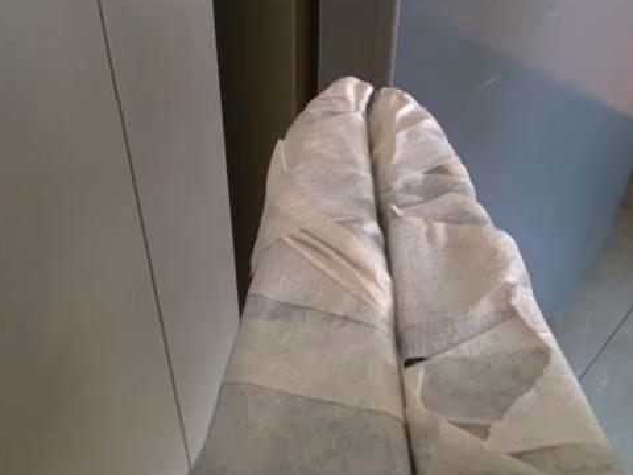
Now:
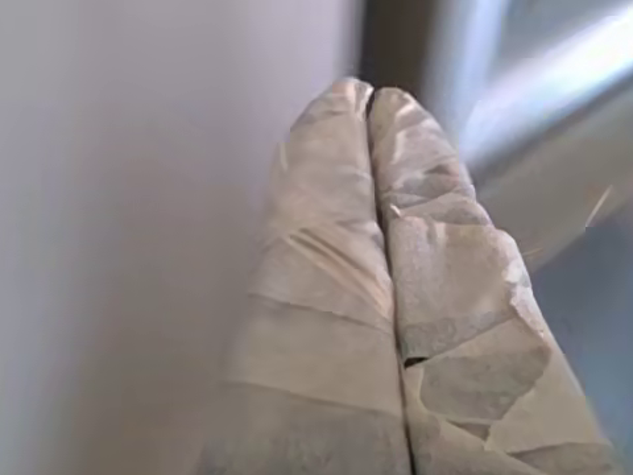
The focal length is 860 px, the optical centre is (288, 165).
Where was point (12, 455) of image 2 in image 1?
out of view
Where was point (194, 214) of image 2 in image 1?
out of view
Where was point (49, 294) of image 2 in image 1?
out of view
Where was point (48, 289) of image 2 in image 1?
out of view
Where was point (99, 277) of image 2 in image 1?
out of view
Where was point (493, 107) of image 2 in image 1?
out of view
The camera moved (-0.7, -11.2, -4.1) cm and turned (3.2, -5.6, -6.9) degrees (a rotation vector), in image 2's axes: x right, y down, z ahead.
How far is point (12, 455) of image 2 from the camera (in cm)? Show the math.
Match in image 1: out of view, so can't triangulate
Depth by eye: about 35.0 cm
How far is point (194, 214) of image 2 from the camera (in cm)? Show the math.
Match in image 1: out of view, so can't triangulate
Depth by eye: about 34.8 cm
